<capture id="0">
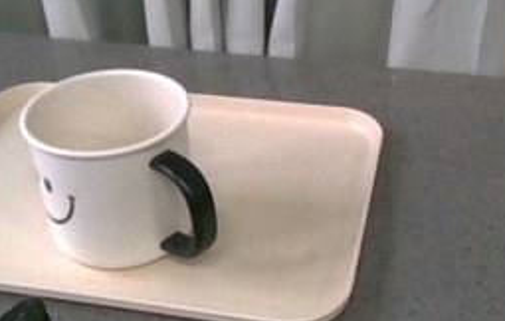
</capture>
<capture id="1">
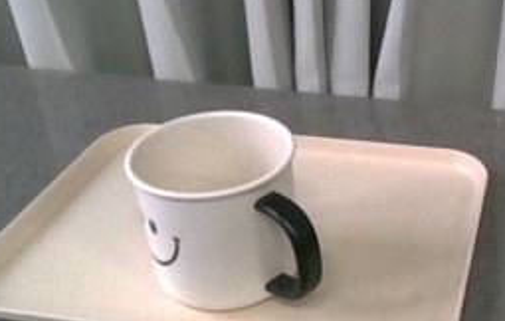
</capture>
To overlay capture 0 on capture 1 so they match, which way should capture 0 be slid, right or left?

right

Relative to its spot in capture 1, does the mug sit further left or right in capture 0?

left

